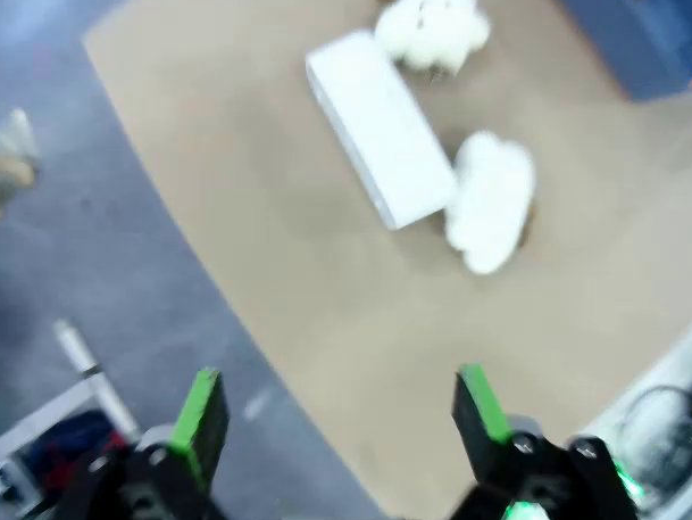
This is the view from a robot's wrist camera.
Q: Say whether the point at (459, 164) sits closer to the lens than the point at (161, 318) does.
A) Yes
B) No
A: A) Yes
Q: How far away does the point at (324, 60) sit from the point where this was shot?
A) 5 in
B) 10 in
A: B) 10 in
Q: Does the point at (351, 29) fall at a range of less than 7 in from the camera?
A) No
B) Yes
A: A) No
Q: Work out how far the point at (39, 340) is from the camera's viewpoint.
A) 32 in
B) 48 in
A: B) 48 in
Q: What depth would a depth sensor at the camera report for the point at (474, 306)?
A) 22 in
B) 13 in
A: B) 13 in
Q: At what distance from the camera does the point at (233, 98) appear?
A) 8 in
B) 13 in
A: B) 13 in
